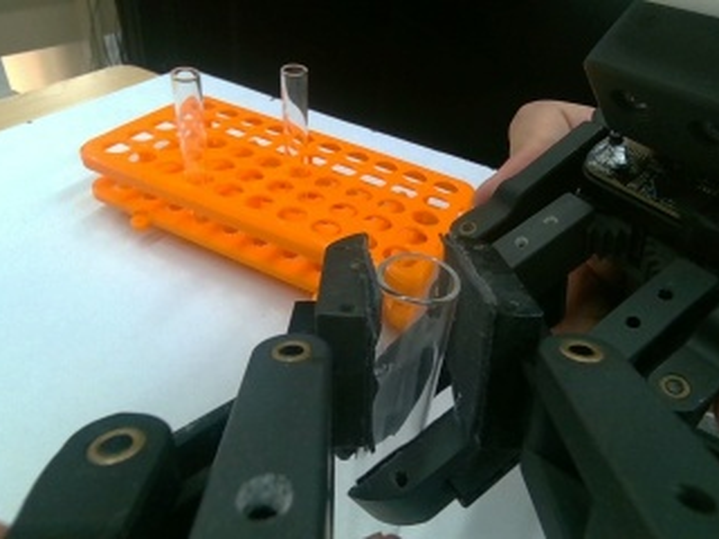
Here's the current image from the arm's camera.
* **sensor-to-point 55,427 distance:** 0.22 meters
* **sensor-to-test tube at pixel 410,346 distance:** 0.09 meters
* **sensor-to-point 684,373 distance:** 0.10 meters
* **sensor-to-point 252,340 distance:** 0.27 meters
* **sensor-to-point 1,95 distance:** 1.85 meters
* **sensor-to-point 407,504 distance:** 0.10 meters
* **point 95,28 depth value:** 1.55 meters
* **camera depth of point 160,241:** 0.32 meters
